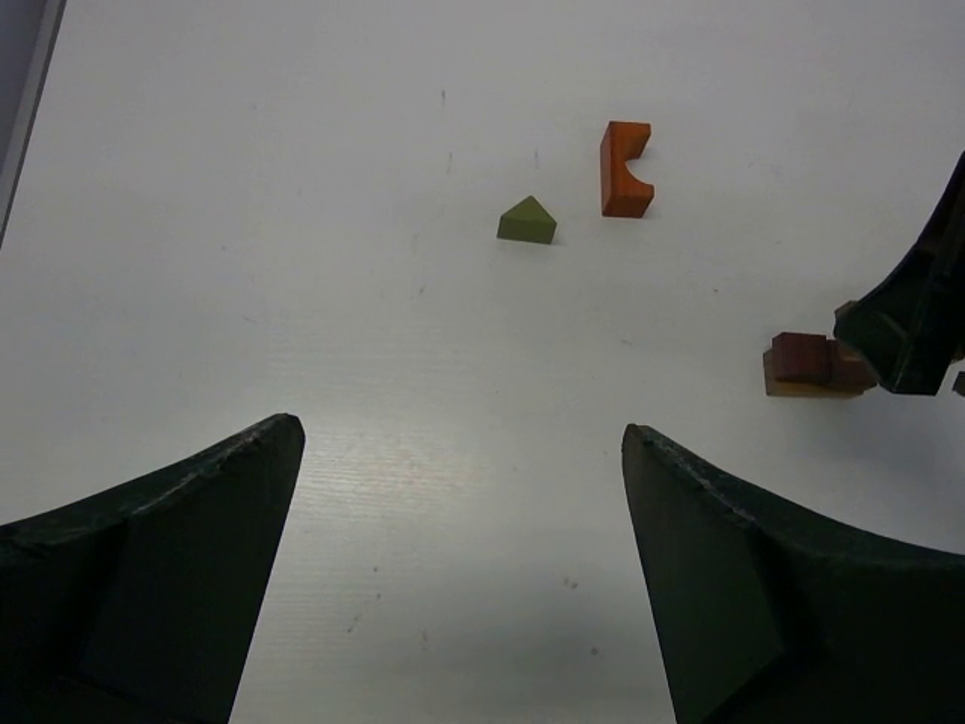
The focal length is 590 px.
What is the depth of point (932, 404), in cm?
39.9
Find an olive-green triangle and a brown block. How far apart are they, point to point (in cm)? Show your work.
Olive-green triangle: at (528, 222), depth: about 39.4 cm
Brown block: at (628, 196), depth: about 40.1 cm
Gap in the image plane: about 7.1 cm
Depth gap = 40.1 - 39.4 = 0.7 cm
Distance = sqrt(gap in the image plane^2 + depth gap^2) = sqrt(7.1^2 + 0.7^2) = 7.1 cm
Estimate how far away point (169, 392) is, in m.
0.380
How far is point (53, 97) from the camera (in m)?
0.435
